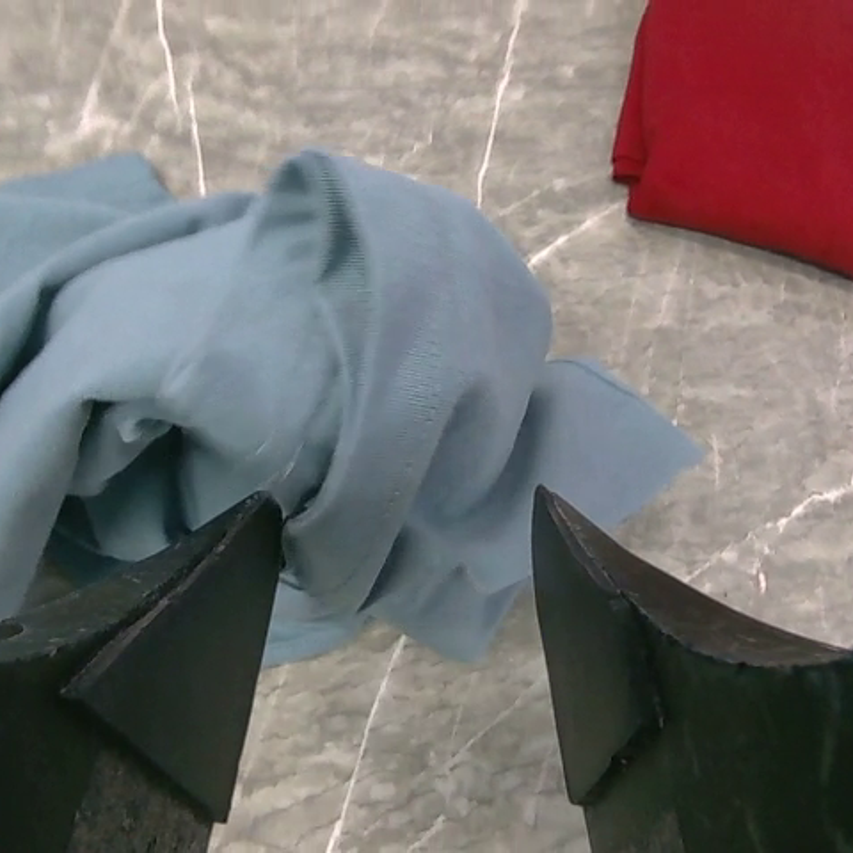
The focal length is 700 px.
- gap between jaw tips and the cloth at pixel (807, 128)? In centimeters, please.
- Roughly 37.4 cm.
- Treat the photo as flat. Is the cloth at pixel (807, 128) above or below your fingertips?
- Above.
